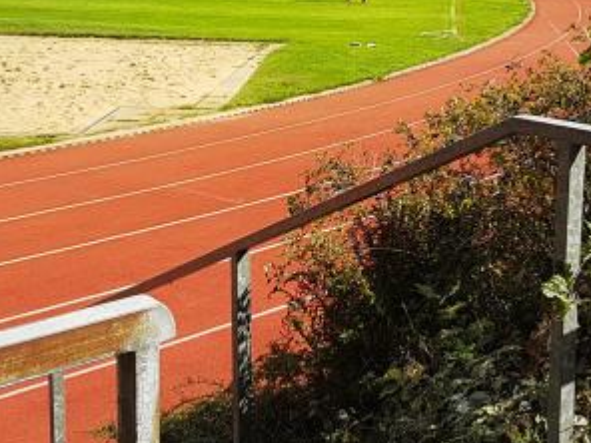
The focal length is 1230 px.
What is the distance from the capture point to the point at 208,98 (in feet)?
66.5

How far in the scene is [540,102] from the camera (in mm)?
5548

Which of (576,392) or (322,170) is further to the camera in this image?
(322,170)

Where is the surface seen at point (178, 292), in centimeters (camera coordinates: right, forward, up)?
(-101, 1072, -62)

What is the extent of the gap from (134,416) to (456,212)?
9.43 ft

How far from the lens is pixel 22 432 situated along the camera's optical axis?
8.13 m

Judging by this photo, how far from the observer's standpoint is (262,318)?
9.87 m

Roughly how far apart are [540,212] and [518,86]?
4.54 feet

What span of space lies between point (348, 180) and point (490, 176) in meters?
0.79

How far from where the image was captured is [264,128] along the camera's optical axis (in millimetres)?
18090

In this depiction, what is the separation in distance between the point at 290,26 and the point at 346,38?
262 cm

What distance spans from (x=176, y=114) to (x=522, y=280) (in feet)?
49.0

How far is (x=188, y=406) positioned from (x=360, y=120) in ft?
38.9

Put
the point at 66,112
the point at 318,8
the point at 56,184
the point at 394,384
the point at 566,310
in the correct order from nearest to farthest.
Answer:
1. the point at 566,310
2. the point at 394,384
3. the point at 56,184
4. the point at 66,112
5. the point at 318,8

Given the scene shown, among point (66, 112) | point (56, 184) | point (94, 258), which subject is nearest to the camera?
point (94, 258)

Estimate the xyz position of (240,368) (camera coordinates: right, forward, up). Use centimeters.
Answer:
(-24, 531, -63)

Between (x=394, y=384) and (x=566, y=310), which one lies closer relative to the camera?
(x=566, y=310)

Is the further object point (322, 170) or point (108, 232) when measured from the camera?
point (108, 232)

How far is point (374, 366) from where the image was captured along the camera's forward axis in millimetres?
4904

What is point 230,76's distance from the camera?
2239 centimetres

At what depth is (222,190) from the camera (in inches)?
576

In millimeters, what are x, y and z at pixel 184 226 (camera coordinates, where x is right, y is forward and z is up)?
(-1174, 13143, -56)

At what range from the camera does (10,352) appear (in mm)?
1853
